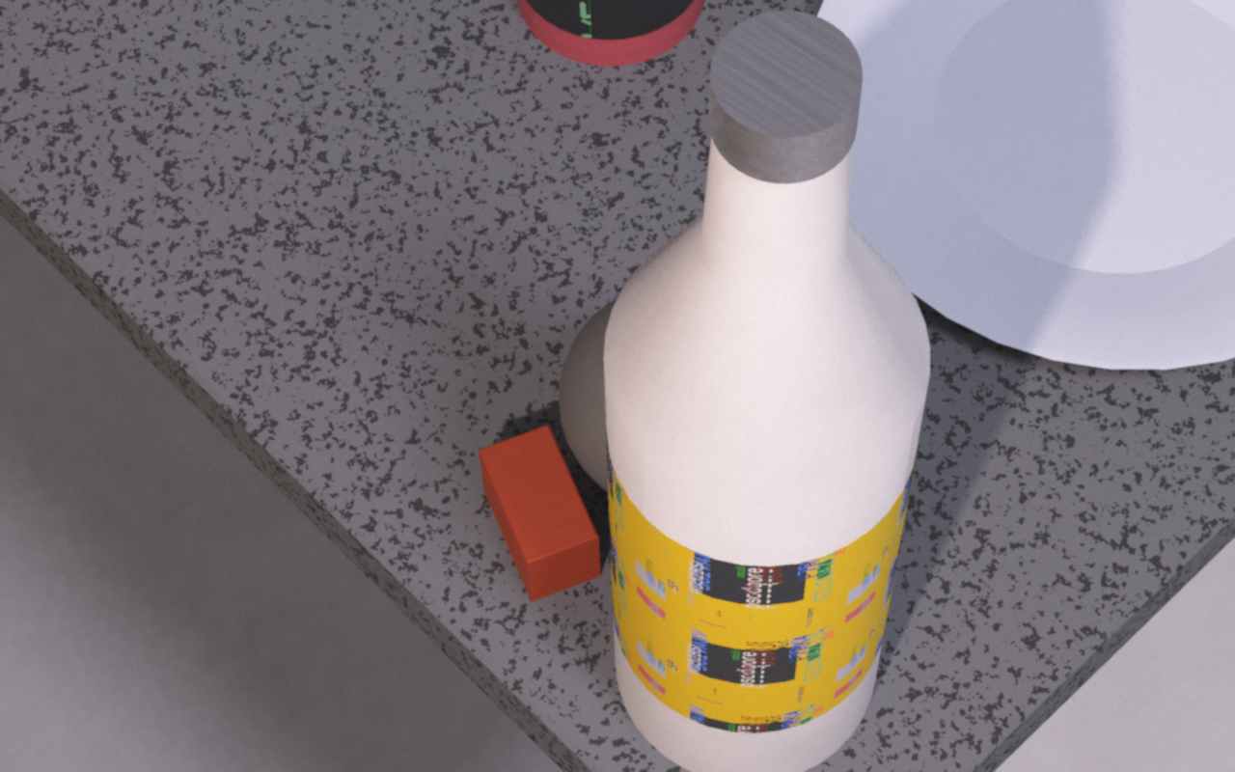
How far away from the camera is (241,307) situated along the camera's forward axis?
87.8cm

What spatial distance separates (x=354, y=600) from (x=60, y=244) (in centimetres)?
69.9

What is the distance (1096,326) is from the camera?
2.802ft

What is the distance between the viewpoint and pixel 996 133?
89.9 centimetres

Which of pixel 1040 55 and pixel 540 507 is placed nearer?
pixel 540 507

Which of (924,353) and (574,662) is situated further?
(574,662)

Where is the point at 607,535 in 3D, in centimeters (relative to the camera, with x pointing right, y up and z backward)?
(-0.3, -4.4, -83.9)

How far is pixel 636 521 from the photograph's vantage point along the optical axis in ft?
2.247

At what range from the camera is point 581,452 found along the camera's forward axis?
810 mm

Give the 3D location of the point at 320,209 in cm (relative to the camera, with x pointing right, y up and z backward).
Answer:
(-9.4, 5.6, -89.4)

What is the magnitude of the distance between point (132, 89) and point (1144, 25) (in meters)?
0.330

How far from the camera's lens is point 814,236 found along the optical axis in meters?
0.584

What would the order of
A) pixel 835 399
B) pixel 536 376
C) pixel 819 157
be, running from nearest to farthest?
pixel 819 157 → pixel 835 399 → pixel 536 376

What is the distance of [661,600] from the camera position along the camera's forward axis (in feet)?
2.331

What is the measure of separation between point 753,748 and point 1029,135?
23.6 cm

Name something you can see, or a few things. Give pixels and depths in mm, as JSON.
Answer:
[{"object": "bottle", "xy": [761, 427], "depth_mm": 625}]

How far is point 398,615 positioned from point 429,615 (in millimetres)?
736

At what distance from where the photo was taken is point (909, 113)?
2.950 ft
